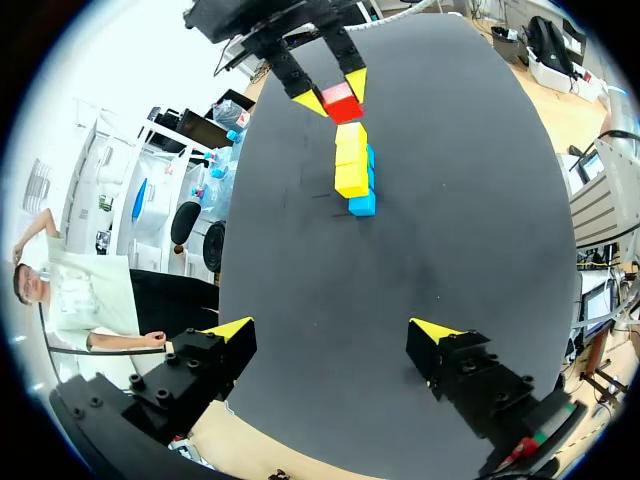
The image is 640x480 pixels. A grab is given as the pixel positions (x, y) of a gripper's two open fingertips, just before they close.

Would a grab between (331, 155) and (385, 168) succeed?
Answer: Yes

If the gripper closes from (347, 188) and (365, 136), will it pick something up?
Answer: No

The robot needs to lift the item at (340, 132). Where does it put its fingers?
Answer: [[332, 166], [384, 158]]

